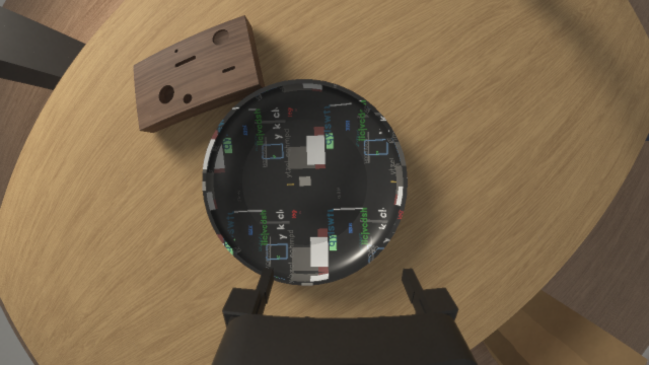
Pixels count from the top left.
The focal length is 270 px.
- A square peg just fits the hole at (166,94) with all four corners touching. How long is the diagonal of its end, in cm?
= 2.3
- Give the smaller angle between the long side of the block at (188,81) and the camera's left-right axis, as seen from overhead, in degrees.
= 14
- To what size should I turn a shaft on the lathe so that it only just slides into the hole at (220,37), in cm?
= 2.1
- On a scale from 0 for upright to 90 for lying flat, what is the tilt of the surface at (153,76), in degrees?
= 90
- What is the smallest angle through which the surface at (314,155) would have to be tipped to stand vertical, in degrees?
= 90
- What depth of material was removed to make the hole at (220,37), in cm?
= 0.4
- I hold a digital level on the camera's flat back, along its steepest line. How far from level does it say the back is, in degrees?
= 4
